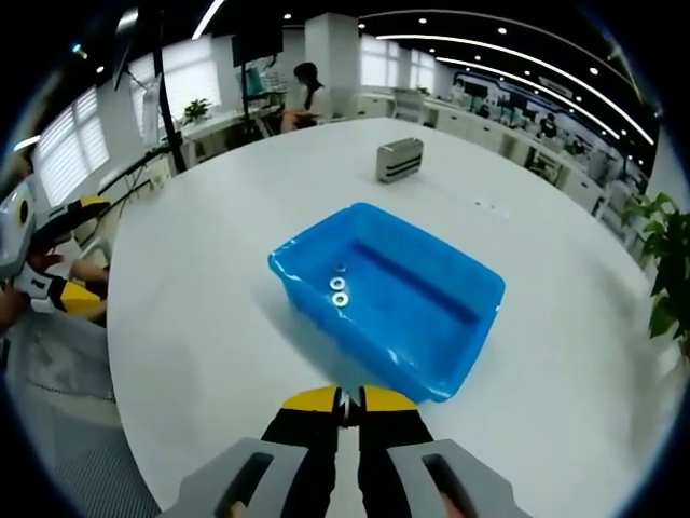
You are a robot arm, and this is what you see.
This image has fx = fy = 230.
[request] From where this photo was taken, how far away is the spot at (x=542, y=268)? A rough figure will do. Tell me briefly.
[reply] Close to 25 cm.
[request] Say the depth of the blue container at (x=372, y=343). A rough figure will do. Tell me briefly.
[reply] 13 cm from the camera.
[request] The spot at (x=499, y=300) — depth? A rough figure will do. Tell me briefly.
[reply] Maybe 15 cm.
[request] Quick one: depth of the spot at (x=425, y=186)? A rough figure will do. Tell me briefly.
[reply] The depth is 38 cm.
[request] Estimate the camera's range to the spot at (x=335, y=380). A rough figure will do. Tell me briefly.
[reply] The camera is 16 cm from the spot at (x=335, y=380).
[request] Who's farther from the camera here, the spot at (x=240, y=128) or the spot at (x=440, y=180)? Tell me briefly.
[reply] That's the spot at (x=240, y=128).
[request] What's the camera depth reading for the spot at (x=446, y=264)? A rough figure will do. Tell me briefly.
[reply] 20 cm or so.
